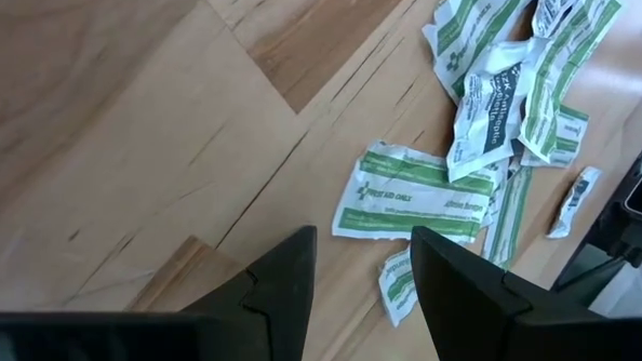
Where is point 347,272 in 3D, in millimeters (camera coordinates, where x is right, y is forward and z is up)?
(10, 134, -36)

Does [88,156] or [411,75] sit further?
[411,75]

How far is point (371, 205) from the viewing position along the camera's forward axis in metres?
0.127

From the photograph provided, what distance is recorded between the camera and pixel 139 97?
0.234 ft

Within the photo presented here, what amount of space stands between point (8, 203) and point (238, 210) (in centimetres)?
4.6

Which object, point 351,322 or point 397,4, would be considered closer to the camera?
point 397,4

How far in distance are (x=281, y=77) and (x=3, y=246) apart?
67 millimetres

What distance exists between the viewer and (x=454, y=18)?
0.379 ft

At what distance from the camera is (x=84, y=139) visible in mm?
69

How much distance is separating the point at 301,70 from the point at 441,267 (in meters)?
0.059

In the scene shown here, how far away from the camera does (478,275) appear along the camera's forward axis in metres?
0.070

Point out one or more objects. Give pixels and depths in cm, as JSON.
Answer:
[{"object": "green-and-white strip", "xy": [420, 195], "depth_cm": 14.2}]

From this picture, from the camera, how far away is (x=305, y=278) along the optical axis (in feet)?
0.287

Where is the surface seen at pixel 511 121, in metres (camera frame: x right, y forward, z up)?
(0.088, 0.159, 0.027)

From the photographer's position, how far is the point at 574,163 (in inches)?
9.76

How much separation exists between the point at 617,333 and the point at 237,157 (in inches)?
3.08

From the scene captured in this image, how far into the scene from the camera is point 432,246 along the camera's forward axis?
0.278ft

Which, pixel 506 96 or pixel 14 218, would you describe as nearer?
pixel 14 218
